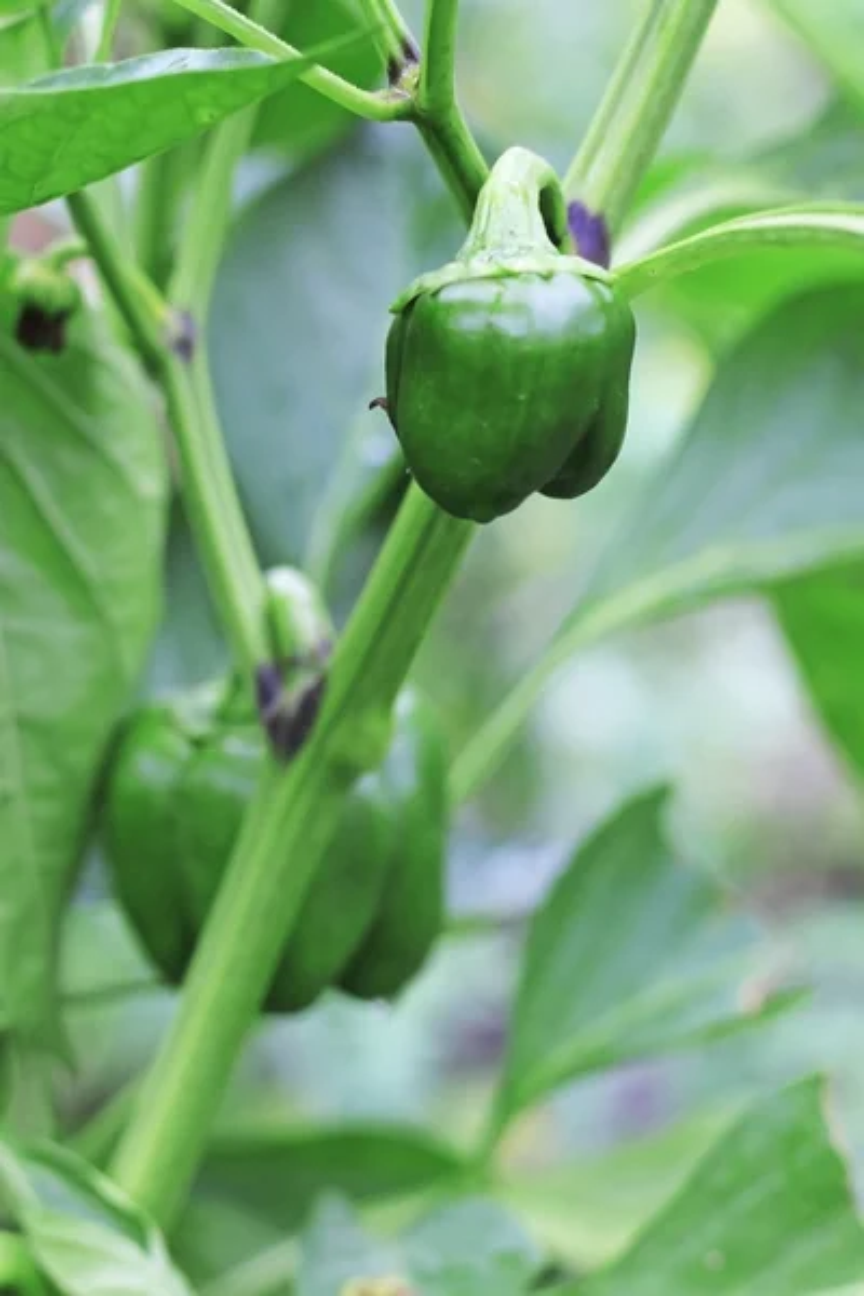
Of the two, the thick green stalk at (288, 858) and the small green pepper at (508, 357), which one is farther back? thick green stalk
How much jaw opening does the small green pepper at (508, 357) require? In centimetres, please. 4
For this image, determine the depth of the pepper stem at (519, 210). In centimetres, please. 40
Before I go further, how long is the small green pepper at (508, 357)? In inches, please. 2
